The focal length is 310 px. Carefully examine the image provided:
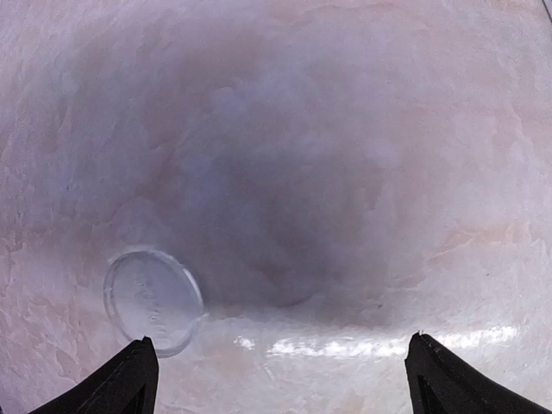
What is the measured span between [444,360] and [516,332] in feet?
0.34

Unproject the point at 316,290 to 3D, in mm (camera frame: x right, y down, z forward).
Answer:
(19, 40, 142)

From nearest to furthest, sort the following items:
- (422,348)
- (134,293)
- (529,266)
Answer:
(422,348) → (529,266) → (134,293)

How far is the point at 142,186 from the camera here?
0.16 metres

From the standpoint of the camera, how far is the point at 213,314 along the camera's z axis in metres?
0.15

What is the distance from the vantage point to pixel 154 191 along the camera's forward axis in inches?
6.12

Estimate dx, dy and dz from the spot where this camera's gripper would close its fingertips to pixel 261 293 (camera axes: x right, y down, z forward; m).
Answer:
(-0.009, -0.008, 0.052)

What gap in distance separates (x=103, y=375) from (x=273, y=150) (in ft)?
0.39

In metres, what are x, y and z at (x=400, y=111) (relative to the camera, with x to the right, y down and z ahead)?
(0.060, -0.046, 0.134)

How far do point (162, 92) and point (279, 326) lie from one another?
0.461ft

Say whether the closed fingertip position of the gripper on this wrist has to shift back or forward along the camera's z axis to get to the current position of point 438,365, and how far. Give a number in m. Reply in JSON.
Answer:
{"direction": "back", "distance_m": 0.024}

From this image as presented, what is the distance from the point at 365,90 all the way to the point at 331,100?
0.02 metres

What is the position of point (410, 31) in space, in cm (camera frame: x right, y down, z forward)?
(7.0, -9.3, 13.2)

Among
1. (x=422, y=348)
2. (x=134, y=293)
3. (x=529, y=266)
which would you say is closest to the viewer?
(x=422, y=348)

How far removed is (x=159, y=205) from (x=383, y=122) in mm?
121

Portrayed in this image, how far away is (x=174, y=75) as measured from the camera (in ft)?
0.50

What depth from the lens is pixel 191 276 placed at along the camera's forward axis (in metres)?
0.15

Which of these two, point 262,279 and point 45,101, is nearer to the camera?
point 262,279

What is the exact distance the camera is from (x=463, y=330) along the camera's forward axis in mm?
129

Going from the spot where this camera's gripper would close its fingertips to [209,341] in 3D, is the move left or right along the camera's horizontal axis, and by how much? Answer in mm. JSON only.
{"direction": "left", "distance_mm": 38}

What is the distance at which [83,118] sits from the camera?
165 mm

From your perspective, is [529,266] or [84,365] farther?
[84,365]

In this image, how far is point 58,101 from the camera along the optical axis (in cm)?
17.0

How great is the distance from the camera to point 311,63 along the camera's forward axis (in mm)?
141

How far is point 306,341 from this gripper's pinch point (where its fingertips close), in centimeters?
5.3

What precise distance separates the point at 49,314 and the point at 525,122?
333 millimetres

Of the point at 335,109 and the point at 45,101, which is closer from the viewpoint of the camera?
the point at 335,109
